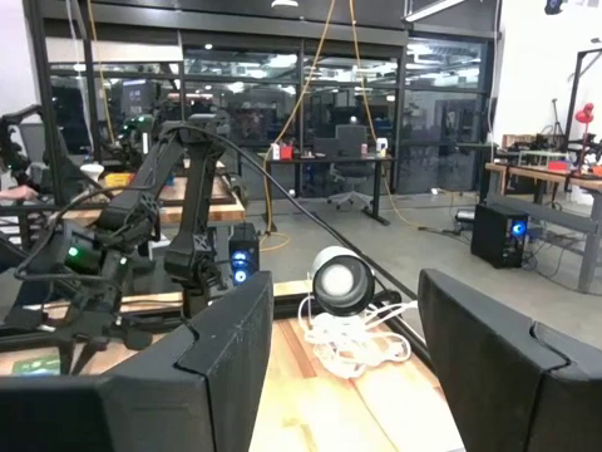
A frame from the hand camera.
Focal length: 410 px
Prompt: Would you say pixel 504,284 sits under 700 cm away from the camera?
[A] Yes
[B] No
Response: A

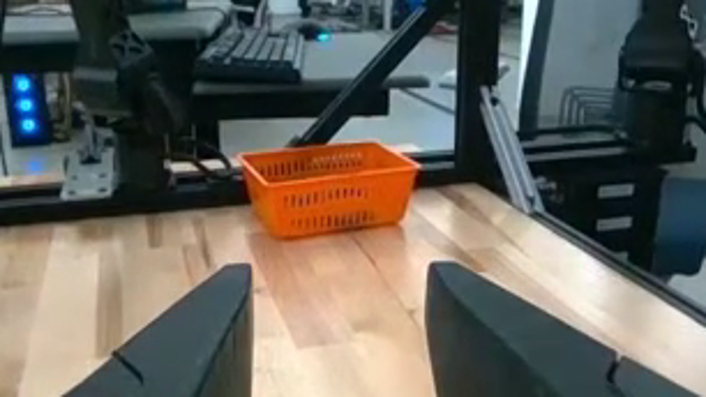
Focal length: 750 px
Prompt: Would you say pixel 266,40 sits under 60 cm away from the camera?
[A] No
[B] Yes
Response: A

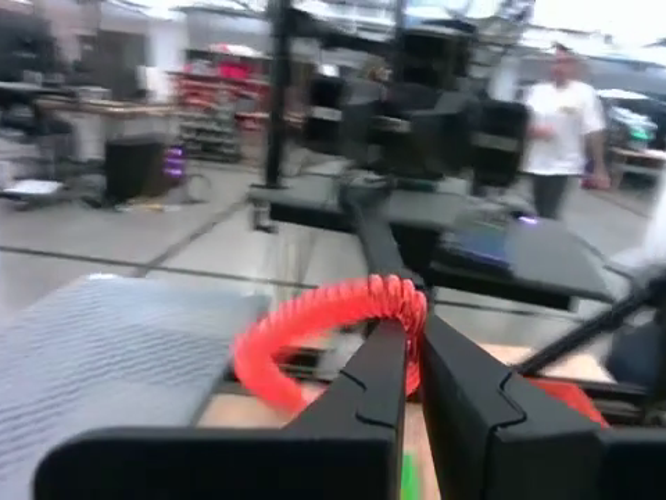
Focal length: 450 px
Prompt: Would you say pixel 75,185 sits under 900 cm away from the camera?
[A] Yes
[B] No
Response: A

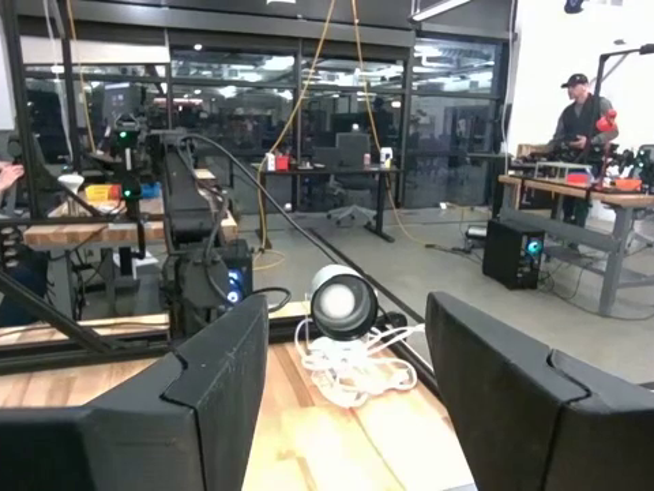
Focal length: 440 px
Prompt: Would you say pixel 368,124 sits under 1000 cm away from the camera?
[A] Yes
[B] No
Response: A

